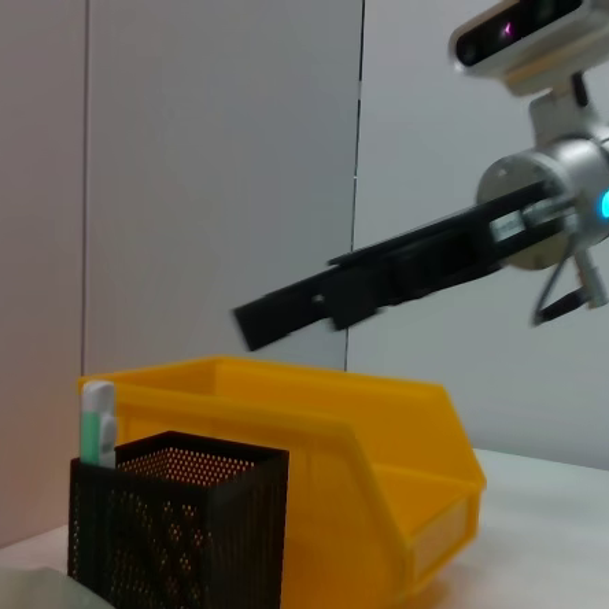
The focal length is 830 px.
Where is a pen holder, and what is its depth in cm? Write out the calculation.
Location: (177, 527)
Edge pixels: (68, 542), (282, 549)
Span in pixels = √((282 - 68)² + (549 - 542)²) = 214 px
True span ≈ 9.7 cm
Distance = focal length × true span / span in pixels = 830 × 9.7 / 214 = 37.6 cm
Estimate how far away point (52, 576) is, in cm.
36.7
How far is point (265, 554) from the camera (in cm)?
39.7
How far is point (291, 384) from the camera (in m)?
0.601
